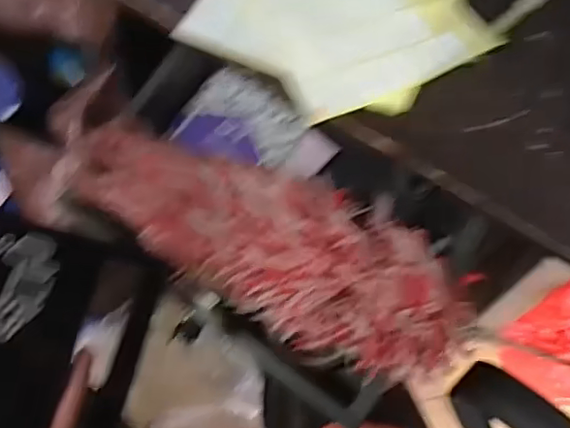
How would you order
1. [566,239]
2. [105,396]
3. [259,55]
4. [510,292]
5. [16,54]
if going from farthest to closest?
[16,54] → [510,292] → [259,55] → [566,239] → [105,396]

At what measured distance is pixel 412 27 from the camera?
51.0 centimetres

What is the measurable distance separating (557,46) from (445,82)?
10.0 centimetres

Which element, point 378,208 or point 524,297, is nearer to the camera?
point 378,208

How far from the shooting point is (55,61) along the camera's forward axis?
0.99 meters

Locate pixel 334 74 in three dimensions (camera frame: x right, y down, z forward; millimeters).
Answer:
(41, -116, 477)

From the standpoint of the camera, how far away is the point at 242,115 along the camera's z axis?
592mm

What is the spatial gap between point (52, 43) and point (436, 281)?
0.83 meters

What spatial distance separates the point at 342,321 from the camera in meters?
0.44

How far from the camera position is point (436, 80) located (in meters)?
0.47

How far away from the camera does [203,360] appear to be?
106.0cm

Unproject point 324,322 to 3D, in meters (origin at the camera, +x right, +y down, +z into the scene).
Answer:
(0.029, 0.083, 0.443)

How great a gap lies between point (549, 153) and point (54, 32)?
0.83 m

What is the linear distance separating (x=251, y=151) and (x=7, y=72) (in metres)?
0.60

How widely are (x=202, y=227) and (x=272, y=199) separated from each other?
6.3 cm

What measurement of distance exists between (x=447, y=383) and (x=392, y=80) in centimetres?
29.8

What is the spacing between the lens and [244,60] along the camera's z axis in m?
0.50

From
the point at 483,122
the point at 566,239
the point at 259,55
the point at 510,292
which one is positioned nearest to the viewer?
the point at 566,239

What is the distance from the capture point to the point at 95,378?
14.03 inches

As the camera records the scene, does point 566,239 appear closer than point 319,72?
Yes

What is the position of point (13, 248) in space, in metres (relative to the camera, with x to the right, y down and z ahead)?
(-0.187, 0.024, 0.383)

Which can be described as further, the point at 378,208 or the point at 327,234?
the point at 378,208

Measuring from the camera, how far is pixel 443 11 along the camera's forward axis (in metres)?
0.51
